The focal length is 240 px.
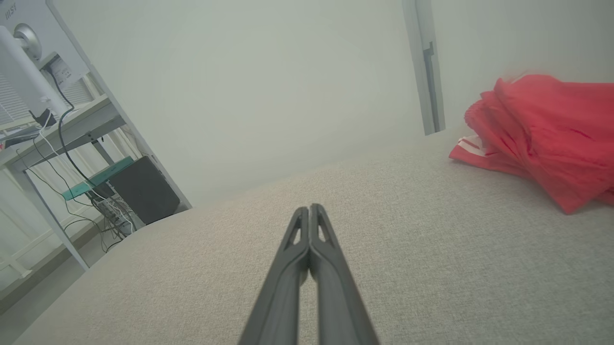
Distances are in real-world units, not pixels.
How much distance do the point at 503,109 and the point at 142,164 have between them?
1.911 m

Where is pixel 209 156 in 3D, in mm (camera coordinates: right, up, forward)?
(-368, 130, 893)

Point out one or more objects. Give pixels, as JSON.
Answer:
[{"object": "white monitor", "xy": [26, 14]}]

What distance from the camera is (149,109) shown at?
834mm

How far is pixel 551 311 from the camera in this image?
0.158 meters

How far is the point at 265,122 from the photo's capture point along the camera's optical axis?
80.5cm

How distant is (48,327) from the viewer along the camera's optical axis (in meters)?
0.376

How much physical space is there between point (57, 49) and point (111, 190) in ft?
2.311

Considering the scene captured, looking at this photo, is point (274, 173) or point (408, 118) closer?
point (408, 118)

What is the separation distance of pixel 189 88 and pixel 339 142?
53.1 centimetres

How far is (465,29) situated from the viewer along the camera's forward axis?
2.036 ft

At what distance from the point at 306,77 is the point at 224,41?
26.6cm

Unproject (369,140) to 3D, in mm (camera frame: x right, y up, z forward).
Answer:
(207, 169, 786)

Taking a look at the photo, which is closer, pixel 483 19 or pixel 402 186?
pixel 402 186

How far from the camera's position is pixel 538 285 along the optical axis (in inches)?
6.79

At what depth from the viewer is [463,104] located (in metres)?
0.700

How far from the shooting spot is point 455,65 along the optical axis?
2.172ft

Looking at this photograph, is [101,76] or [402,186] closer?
[402,186]
